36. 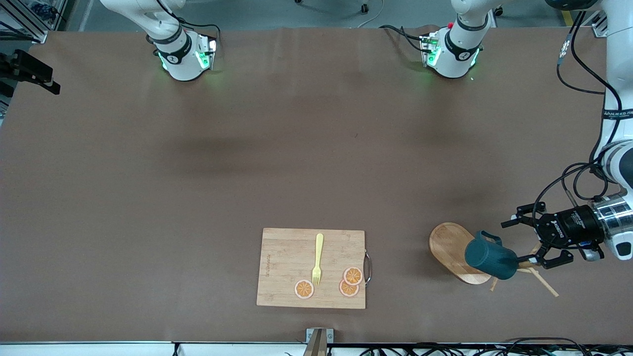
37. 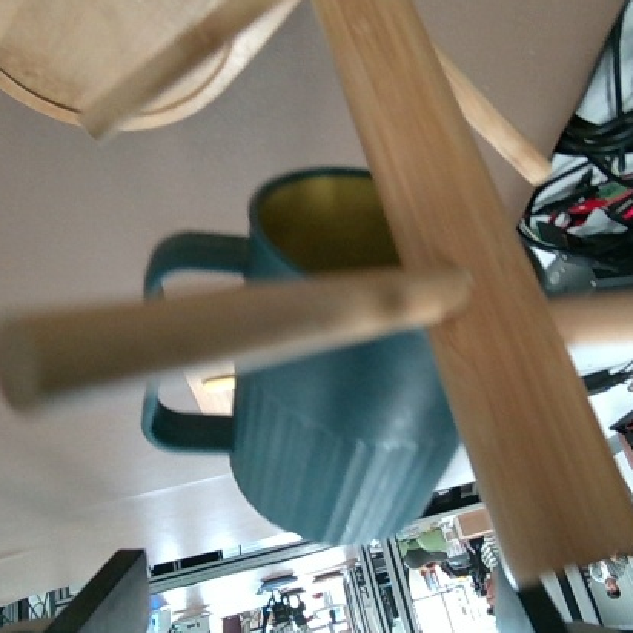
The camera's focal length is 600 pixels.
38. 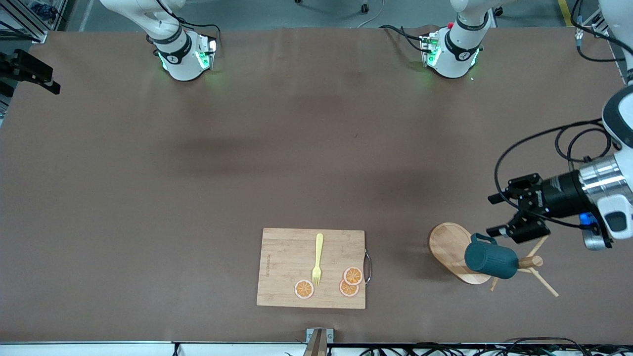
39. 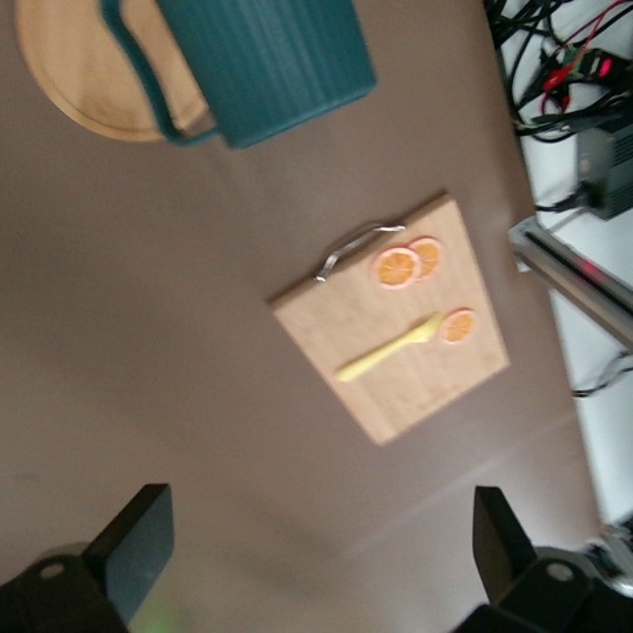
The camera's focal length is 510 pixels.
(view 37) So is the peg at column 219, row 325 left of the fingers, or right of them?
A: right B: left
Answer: B
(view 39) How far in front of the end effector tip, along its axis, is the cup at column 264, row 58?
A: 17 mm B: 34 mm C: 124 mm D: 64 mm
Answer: D
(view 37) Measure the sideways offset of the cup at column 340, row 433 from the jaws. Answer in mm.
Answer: 5 mm right.
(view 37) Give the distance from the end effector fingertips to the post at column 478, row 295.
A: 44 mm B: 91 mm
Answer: B
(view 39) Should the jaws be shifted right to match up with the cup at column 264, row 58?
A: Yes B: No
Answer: B
